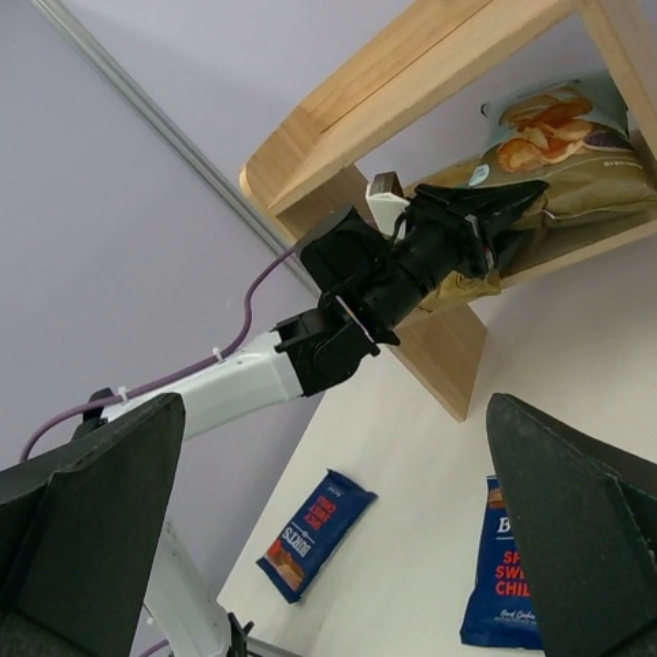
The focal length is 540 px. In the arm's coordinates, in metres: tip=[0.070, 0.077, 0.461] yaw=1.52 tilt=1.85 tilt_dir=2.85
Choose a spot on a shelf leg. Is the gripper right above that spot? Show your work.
Shelf leg: at (622, 33)
Spot straight below the gripper: below the picture
Gap right in the picture ~ 0.229 m
Gap up in the picture ~ 0.352 m
Picture right, in the arm's axes = (cos(yaw), sin(yaw)) = (cos(1.52), sin(1.52)) = (0.051, 0.999)
Picture up, in the arm's axes = (-sin(yaw), cos(yaw)) = (-0.999, 0.051)
Move = gap right * picture right + gap up * picture up = 0.229 * (0.051, 0.999) + 0.352 * (-0.999, 0.051) = (-0.340, 0.247) m
Target = tip + move = (0.070, 0.077) + (-0.340, 0.247) = (-0.270, 0.324) m
Distance to move = sqrt((-0.340)**2 + 0.247**2) = 0.420 m
Lined up (within 0.02 m)? 0.420 >= 0.02, so no
